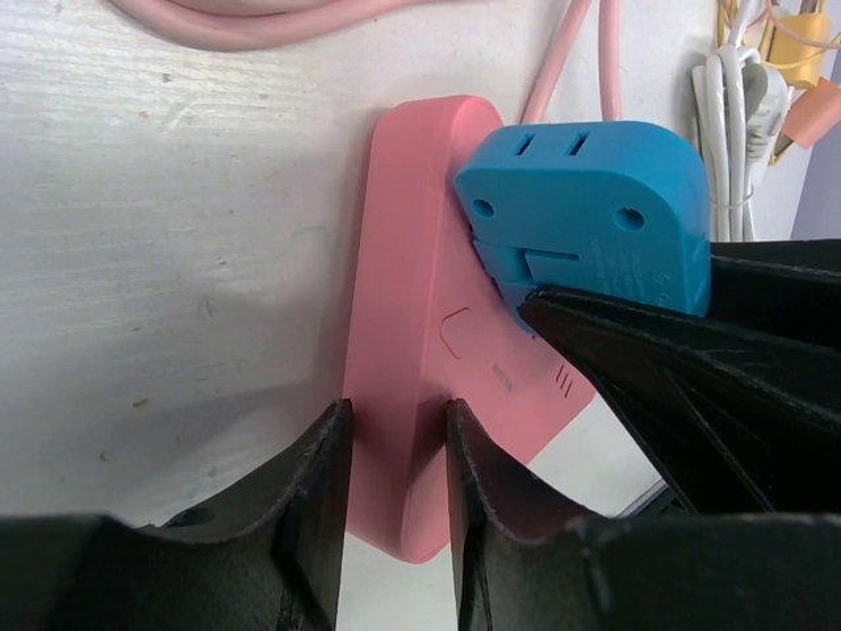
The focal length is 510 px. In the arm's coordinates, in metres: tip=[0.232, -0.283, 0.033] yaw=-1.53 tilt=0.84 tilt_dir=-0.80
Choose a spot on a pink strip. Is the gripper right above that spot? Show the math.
Pink strip: at (401, 396)
Going straight down, the gripper lands at: (400, 404)
Offset right in the picture ~ -0.004 m
Offset up in the picture ~ 0.005 m
Picture right, in the arm's axes = (cos(yaw), sin(yaw)) = (cos(-1.53), sin(-1.53)) = (0.041, -0.999)
Picture up, in the arm's axes = (-sin(yaw), cos(yaw)) = (0.999, 0.041)
Move = offset right * picture right + offset up * picture up = -0.004 * (0.041, -0.999) + 0.005 * (0.999, 0.041) = (0.005, 0.004) m
Goal = tip + move = (0.232, -0.283) + (0.005, 0.004) = (0.237, -0.279) m
Length of the move = sqrt(0.005**2 + 0.004**2) = 0.006 m
Lined up (within 0.02 m)? 0.006 < 0.02, so yes
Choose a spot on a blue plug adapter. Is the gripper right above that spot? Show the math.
Blue plug adapter: at (585, 212)
Going straight down, the gripper lands at: (400, 404)
Offset right in the picture ~ 0.014 m
Offset up in the picture ~ 0.057 m
Picture right, in the arm's axes = (cos(yaw), sin(yaw)) = (cos(-1.53), sin(-1.53)) = (0.041, -0.999)
Picture up, in the arm's axes = (-sin(yaw), cos(yaw)) = (0.999, 0.041)
Move = offset right * picture right + offset up * picture up = 0.014 * (0.041, -0.999) + 0.057 * (0.999, 0.041) = (0.058, -0.012) m
Goal = tip + move = (0.232, -0.283) + (0.058, -0.012) = (0.290, -0.295) m
Length of the move = sqrt(0.058**2 + (-0.012)**2) = 0.059 m
Lined up (within 0.02 m)? 0.059 >= 0.02, so no
